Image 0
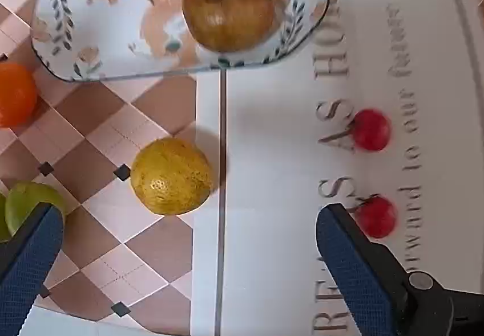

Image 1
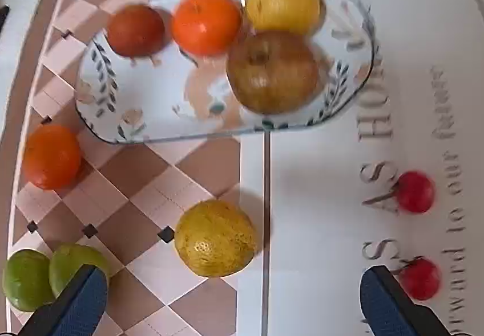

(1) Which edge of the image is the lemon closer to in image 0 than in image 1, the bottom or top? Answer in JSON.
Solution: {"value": "top"}
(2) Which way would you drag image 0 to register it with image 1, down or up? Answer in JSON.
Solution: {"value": "down"}
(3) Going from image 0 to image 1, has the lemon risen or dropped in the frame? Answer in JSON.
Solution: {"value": "dropped"}
